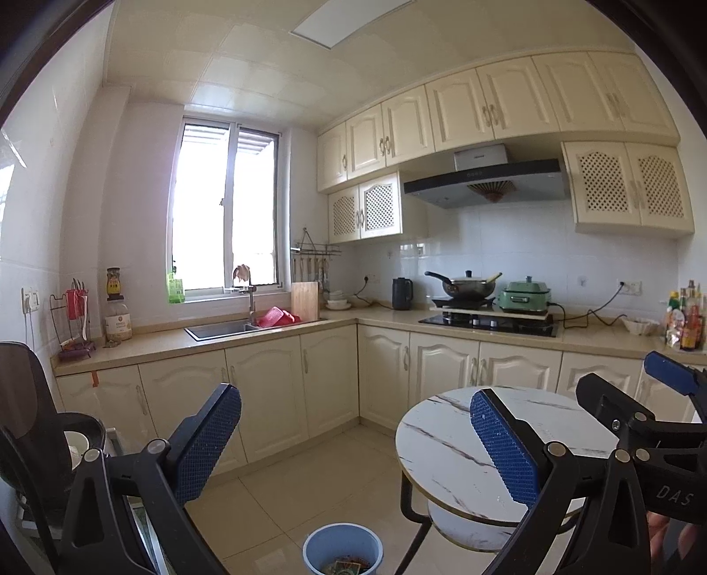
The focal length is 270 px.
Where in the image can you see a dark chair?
(31,425)

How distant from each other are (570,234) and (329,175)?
6.586 feet

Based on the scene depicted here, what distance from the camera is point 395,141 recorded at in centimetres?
180.7

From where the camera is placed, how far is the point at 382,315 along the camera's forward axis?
2.103m

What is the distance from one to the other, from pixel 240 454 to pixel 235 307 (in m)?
1.016

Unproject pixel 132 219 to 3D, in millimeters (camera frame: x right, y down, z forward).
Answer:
(-1480, -588, 1348)

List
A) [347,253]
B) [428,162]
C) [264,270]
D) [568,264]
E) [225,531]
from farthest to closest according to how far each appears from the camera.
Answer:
1. [347,253]
2. [264,270]
3. [428,162]
4. [568,264]
5. [225,531]

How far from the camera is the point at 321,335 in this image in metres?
1.782

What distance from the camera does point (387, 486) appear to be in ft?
4.211

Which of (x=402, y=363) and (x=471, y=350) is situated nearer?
(x=471, y=350)

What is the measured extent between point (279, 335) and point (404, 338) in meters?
0.766

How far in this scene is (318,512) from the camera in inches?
42.83

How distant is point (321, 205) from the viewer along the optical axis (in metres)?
2.506

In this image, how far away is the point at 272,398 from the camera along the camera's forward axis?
5.053 feet

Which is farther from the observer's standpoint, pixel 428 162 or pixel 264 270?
pixel 264 270

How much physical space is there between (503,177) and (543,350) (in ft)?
3.101

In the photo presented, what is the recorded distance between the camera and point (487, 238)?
1.891m

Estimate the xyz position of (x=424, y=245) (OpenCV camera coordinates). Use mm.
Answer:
(537, -518, 2258)

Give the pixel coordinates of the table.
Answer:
(446, 438)
